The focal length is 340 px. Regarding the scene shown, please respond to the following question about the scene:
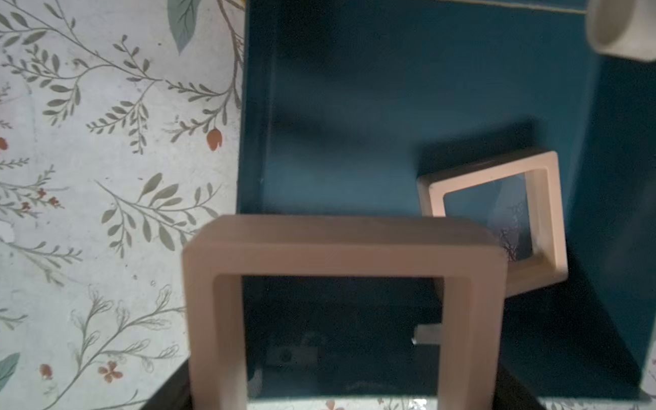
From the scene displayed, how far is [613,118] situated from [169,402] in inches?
8.45

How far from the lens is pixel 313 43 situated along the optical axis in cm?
16.6

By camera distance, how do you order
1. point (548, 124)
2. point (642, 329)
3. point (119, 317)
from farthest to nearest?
1. point (119, 317)
2. point (548, 124)
3. point (642, 329)

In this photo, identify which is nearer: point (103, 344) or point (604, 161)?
point (604, 161)

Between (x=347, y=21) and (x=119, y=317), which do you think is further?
(x=119, y=317)

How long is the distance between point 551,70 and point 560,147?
4.0 cm

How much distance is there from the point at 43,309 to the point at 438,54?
0.244 m

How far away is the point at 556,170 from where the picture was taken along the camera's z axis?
0.167 meters

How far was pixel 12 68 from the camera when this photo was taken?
0.555 ft

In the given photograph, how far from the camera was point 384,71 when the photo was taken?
0.168 meters

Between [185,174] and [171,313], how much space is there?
0.238 ft

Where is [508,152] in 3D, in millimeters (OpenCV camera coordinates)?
(99, -27, 177)

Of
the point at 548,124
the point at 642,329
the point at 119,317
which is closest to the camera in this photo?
the point at 642,329

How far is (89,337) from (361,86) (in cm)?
19.4

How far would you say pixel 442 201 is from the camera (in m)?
0.170

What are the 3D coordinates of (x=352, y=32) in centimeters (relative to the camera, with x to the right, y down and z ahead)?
(1.2, -8.2, 16.4)

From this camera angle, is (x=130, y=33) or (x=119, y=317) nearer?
(x=130, y=33)

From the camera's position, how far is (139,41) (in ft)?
0.548

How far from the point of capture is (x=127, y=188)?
0.597ft

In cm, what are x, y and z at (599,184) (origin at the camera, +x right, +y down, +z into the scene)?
(14.4, -1.0, 16.8)

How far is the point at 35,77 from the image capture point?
170mm

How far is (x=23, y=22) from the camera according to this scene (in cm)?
16.5

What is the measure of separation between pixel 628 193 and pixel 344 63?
15.1 centimetres
